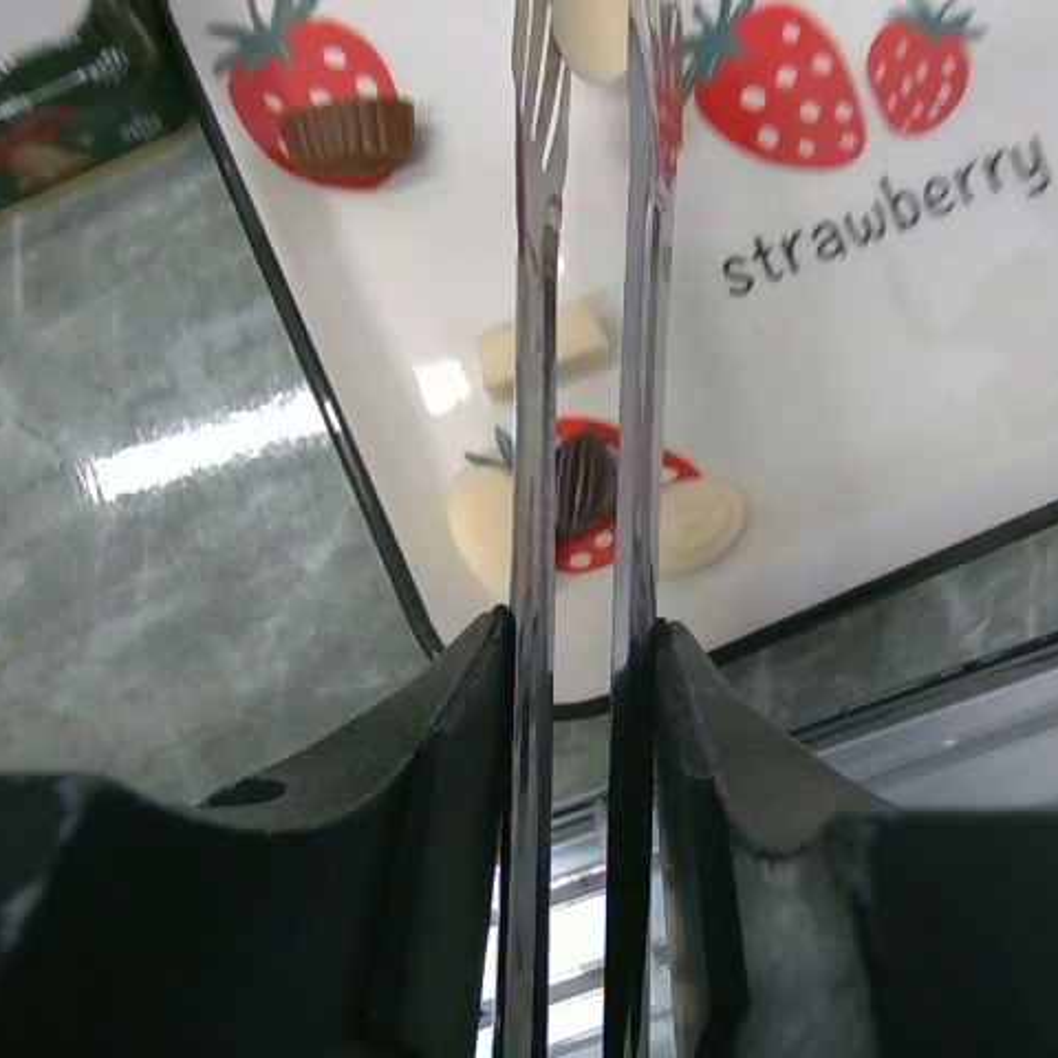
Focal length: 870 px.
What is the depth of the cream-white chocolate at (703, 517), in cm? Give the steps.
Physical size ≈ 2.7 cm
Edge pixels: (703, 477), (703, 567)
Size in the image = 567 − 477 = 90 px
Depth = focal length × physical size / size in the image = 870 × 2.7 / 90 = 26.1 cm
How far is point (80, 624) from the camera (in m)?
0.251
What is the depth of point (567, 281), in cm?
25.5
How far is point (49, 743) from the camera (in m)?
0.251
